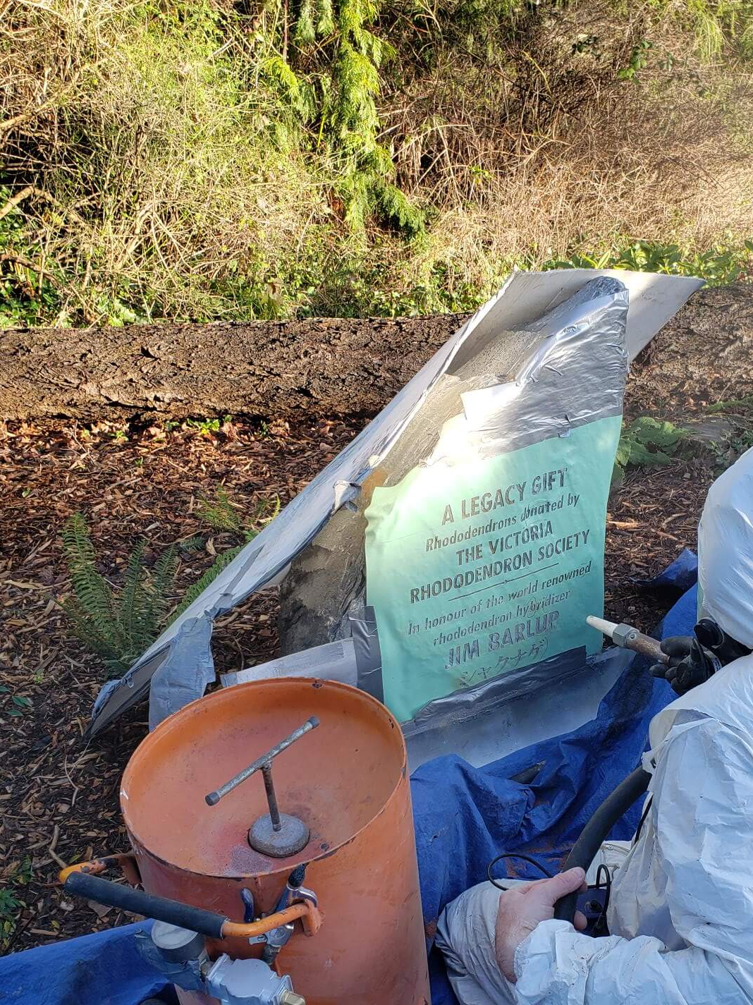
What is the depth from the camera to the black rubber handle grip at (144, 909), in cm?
130.4
